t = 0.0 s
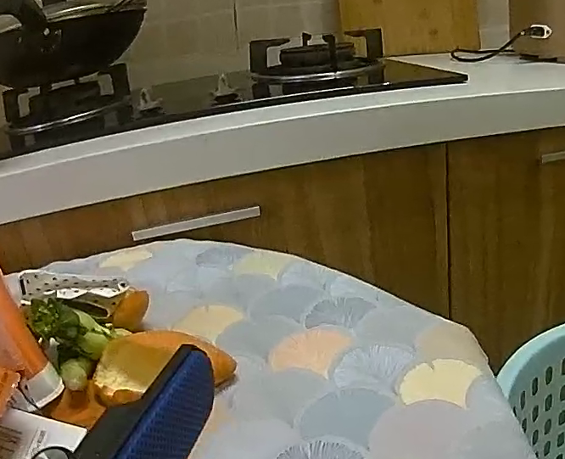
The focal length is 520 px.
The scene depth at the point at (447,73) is 65.9 cm.
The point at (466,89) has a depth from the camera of 59.4 cm.
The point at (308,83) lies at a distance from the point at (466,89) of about 23.7 cm.
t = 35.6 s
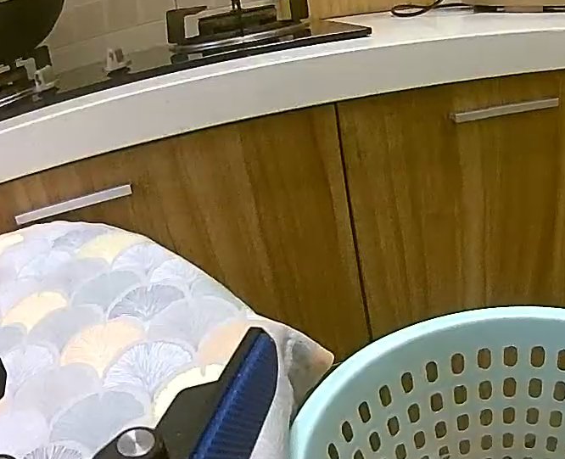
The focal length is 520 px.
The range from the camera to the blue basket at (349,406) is 33.0 cm.
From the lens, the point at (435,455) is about 38.3 cm away.
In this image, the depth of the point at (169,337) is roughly 32.3 cm.
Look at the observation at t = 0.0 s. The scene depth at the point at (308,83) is 73.6 cm.
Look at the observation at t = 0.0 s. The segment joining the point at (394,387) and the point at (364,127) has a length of 31.7 cm.
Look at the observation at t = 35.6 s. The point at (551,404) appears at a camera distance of 35.3 cm.
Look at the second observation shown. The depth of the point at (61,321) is 35.9 cm.
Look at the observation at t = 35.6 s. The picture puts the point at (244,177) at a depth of 55.4 cm.
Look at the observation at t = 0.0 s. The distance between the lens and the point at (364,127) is 55.1 cm.
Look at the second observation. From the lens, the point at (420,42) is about 50.6 cm away.
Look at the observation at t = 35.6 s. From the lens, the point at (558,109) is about 56.5 cm away.
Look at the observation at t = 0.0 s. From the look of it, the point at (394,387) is 31.2 cm from the camera.
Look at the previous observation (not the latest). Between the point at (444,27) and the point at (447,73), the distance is 44.9 cm.
